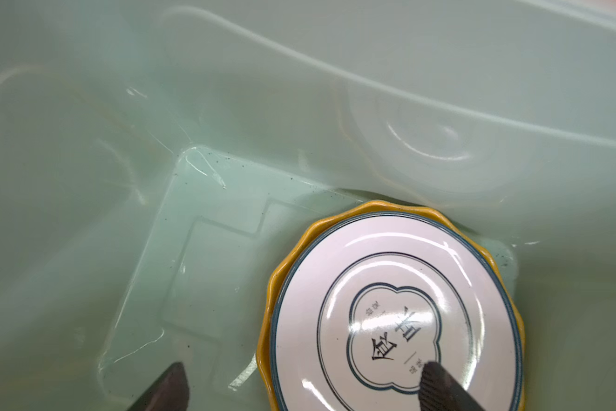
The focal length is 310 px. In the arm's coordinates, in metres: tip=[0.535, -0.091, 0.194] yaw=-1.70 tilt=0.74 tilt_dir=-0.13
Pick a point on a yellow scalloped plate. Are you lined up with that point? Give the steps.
Yellow scalloped plate: pixel (269, 311)
Going straight down, the gripper lands at: (302, 327)
Offset right in the image ~ -0.024 m
Offset up in the image ~ 0.011 m
Image right, in the arm's axes = (cos(yaw), sin(yaw)) = (cos(-1.70), sin(-1.70)) = (-0.129, -0.992)
Image up, in the arm's axes = (-sin(yaw), cos(yaw)) = (0.992, -0.129)
Move = offset right * image right + offset up * image up = -0.024 * (-0.129, -0.992) + 0.011 * (0.992, -0.129) = (0.014, 0.022) m
Target = tip + move = (0.535, -0.091) + (0.014, 0.022) = (0.549, -0.069) m
Distance to move = sqrt(0.014**2 + 0.022**2) = 0.026 m
Lined up (within 0.02 m)? 0.026 >= 0.02, so no
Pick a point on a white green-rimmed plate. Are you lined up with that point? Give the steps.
White green-rimmed plate: pixel (395, 335)
Going straight down, the gripper lands at: (302, 327)
Offset right in the image ~ 0.070 m
Offset up in the image ~ -0.007 m
Image right, in the arm's axes = (cos(yaw), sin(yaw)) = (cos(-1.70), sin(-1.70)) = (-0.129, -0.992)
Image up, in the arm's axes = (-sin(yaw), cos(yaw)) = (0.992, -0.129)
Move = offset right * image right + offset up * image up = 0.070 * (-0.129, -0.992) + (-0.007) * (0.992, -0.129) = (-0.016, -0.069) m
Target = tip + move = (0.535, -0.091) + (-0.016, -0.069) = (0.519, -0.160) m
Distance to move = sqrt((-0.016)**2 + (-0.069)**2) = 0.071 m
Lined up (within 0.02 m)? 0.071 >= 0.02, so no
